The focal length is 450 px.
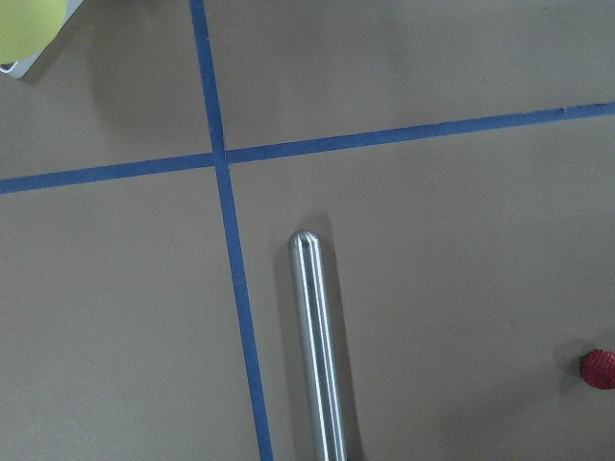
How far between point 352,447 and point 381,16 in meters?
0.326

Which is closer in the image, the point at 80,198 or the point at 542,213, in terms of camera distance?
the point at 80,198

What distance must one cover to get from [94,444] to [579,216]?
0.409 meters

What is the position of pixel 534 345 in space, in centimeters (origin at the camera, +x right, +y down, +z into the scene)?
(18.1, 9.0, 35.6)

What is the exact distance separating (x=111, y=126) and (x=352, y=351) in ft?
0.788

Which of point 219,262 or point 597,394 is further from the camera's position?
point 597,394

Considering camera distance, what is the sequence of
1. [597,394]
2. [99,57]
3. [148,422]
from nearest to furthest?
1. [99,57]
2. [148,422]
3. [597,394]

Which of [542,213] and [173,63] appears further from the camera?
[542,213]

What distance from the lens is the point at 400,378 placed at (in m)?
0.348

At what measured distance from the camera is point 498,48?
0.336 meters

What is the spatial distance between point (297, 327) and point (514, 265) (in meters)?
0.176

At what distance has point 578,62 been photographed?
1.125 feet

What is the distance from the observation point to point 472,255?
346 mm

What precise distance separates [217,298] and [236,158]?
0.338ft

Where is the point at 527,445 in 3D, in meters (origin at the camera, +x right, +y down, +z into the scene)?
(0.178, 0.172, 0.362)

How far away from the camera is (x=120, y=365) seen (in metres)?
0.326

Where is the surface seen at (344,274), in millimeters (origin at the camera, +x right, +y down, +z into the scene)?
(28, 31, 338)

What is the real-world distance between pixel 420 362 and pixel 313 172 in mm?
169

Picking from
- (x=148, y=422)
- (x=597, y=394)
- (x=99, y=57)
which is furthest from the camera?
(x=597, y=394)

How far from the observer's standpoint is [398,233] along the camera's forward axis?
34.0 cm

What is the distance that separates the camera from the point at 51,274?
317 mm

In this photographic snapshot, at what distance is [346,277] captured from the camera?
0.338 m

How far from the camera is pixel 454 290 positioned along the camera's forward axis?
347mm
